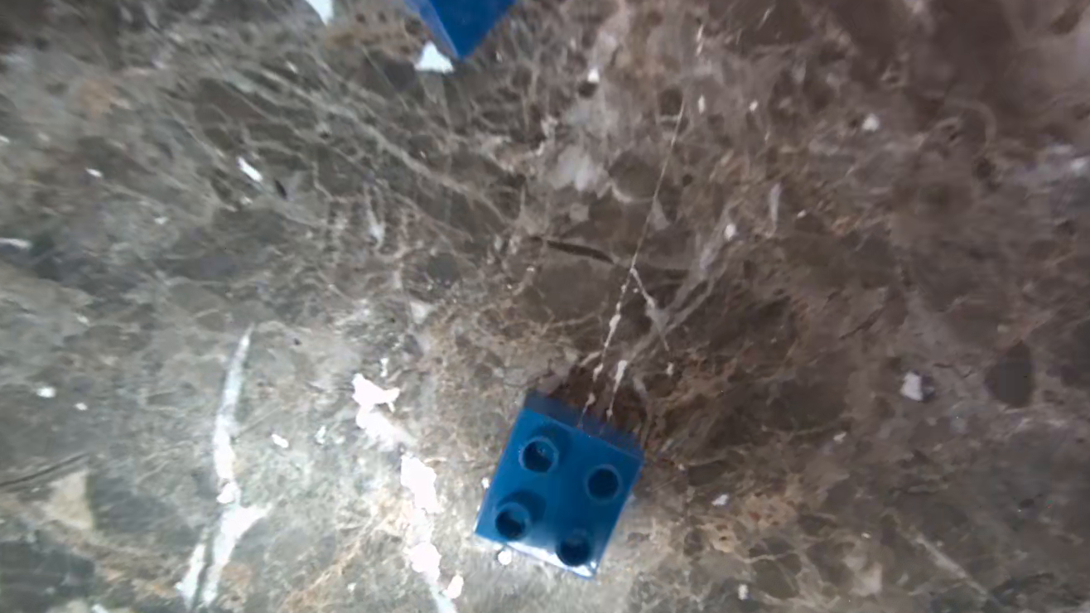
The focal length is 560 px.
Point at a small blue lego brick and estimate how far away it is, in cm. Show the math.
Position in the image: (568, 469)
Edges: (500, 461), (622, 509)
Apparent span = √((622 − 500)² + (509 − 461)²) = 131 px
True span ≈ 3.1 cm
Distance = focal length × true span ÷ apparent span = 560 × 3.1 ÷ 131 = 13.3 cm
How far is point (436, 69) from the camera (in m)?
0.136
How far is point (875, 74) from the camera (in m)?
0.145
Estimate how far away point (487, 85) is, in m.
0.137
